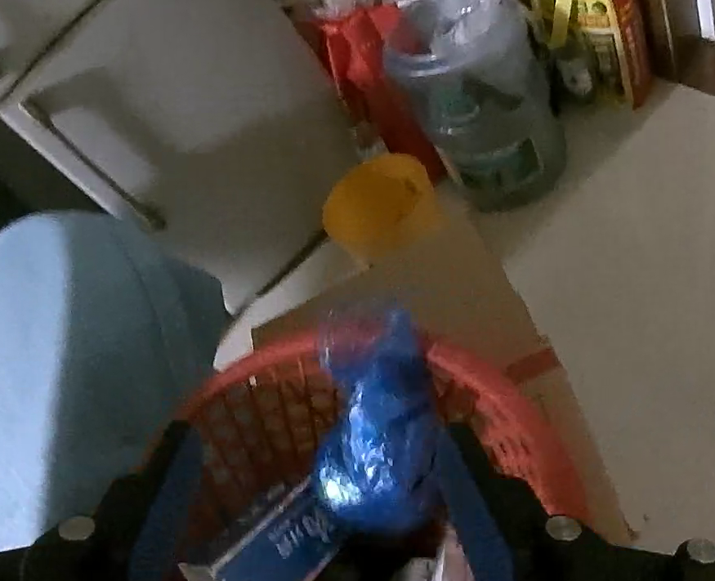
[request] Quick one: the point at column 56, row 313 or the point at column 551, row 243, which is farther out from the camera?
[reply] point at column 551, row 243
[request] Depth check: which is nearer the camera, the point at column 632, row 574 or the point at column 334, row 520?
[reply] point at column 632, row 574
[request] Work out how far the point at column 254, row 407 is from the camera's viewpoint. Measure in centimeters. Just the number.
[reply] 26.9
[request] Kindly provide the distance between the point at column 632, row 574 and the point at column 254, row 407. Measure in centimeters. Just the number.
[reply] 22.9
